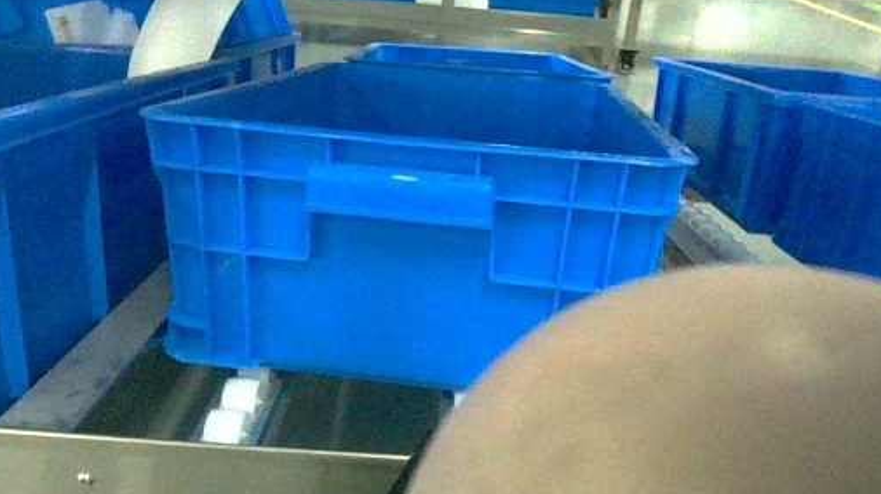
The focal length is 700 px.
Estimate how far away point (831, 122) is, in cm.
72.7
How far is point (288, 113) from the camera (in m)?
0.62
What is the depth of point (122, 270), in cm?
49.8
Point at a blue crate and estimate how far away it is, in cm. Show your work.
Location: (378, 221)
Opposite edges: (165, 204), (662, 244)
Apparent size = √((662 − 165)² + (244 − 204)²) = 499 px
Real size ≈ 29.3 cm
Distance = focal length × real size / apparent size = 700 × 29.3 / 499 = 41.1 cm
